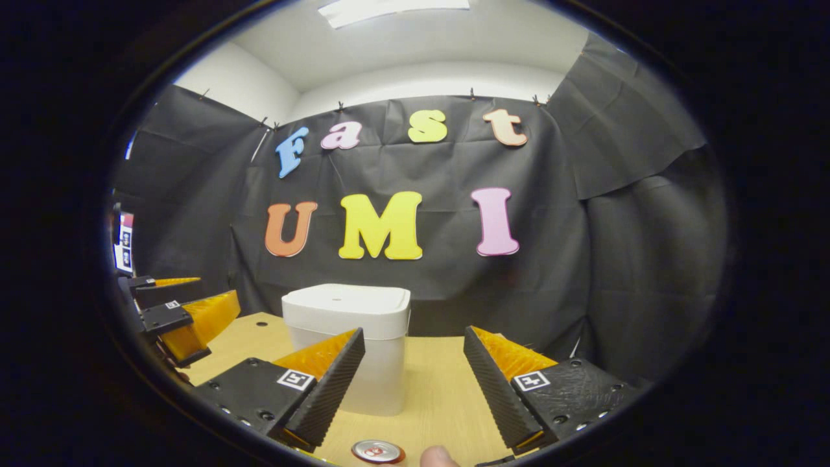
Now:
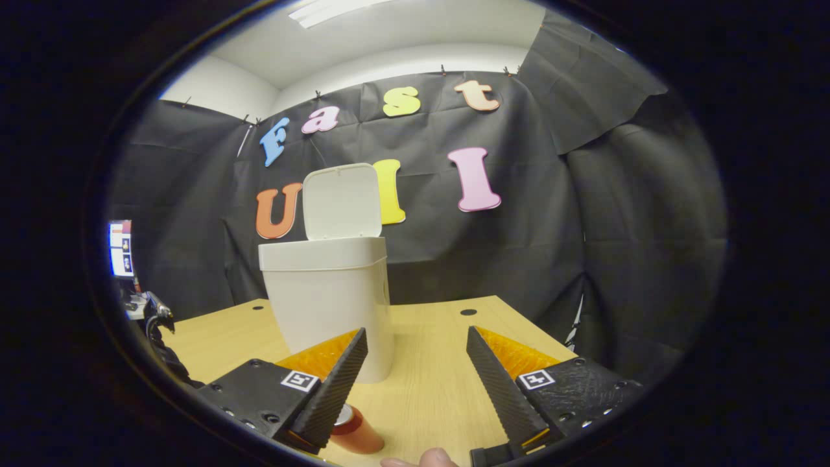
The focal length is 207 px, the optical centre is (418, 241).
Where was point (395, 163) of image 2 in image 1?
[417, 197]
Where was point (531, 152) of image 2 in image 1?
[553, 196]
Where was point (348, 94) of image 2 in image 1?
[372, 110]
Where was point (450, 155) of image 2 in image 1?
[473, 194]
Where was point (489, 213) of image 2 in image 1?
[505, 257]
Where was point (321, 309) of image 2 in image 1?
hidden
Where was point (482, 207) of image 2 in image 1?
[500, 252]
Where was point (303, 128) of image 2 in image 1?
[323, 142]
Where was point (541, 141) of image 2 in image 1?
[563, 184]
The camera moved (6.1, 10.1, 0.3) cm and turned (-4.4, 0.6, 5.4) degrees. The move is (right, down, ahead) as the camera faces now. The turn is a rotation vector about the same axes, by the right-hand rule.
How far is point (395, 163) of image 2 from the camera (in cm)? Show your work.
In image 1: (417, 197)
Lens distortion: too large to triangulate
Estimated depth ~ 82.8 cm
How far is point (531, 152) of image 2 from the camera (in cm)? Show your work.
In image 1: (553, 196)
Lens distortion: too large to triangulate
Estimated depth ~ 70.3 cm
